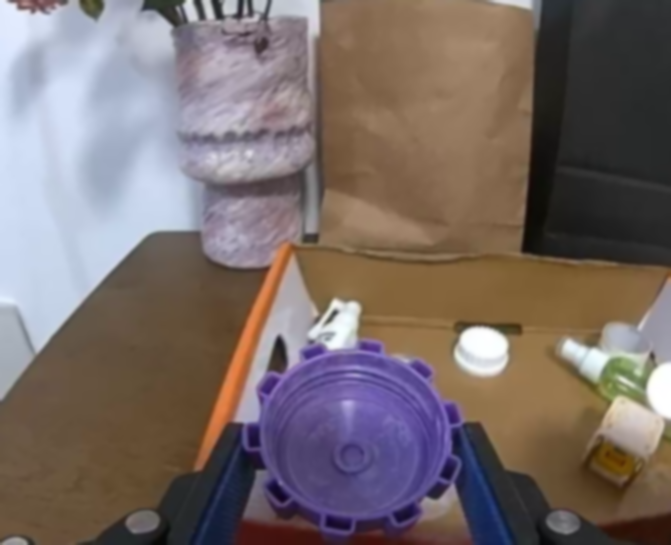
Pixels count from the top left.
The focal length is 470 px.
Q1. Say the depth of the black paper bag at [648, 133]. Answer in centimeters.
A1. Approx. 33.1cm

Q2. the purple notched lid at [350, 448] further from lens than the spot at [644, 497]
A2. Nope

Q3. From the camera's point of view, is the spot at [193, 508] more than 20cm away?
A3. Nope

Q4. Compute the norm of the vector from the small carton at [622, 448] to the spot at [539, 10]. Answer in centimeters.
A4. Approx. 40.9cm

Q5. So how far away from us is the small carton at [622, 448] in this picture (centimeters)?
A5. Approx. 21.0cm

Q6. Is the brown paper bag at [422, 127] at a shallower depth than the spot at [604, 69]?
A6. Nope

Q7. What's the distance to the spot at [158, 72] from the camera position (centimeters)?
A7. Approx. 47.1cm

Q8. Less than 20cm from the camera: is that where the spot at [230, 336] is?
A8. Nope

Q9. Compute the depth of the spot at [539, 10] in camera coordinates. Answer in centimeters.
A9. Approx. 38.6cm

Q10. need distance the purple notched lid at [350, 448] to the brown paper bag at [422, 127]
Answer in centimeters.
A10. Approx. 35.0cm

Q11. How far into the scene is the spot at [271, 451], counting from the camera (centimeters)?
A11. Approx. 10.3cm

